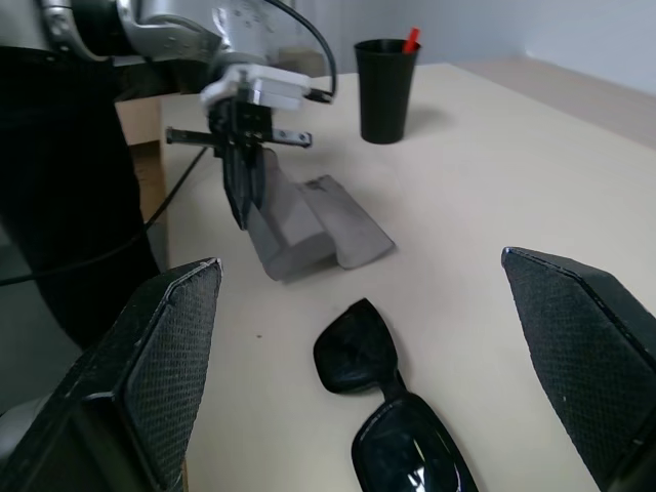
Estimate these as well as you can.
- Which is the more distant of point (371, 235) and point (494, 463)?
- point (371, 235)
- Which is the more distant of point (532, 344) and point (359, 445)?
- point (359, 445)
- Which is the more distant of point (294, 218) and point (549, 322)?
- point (294, 218)
- Work out how far point (494, 463) is from point (359, 445). Give it in cm. A rough figure will do.
- approx. 7 centimeters
- How much distance separates the camera from point (408, 259) in cm? A rough figure will do.
- approx. 36 centimeters
- Roughly how far is point (408, 259) from point (532, 344) in the actual scene in cm? A rough figure will do.
- approx. 27 centimeters
- Distance of point (549, 322) relative to point (294, 218) in cm? A rough figure will do.
- approx. 27 centimeters
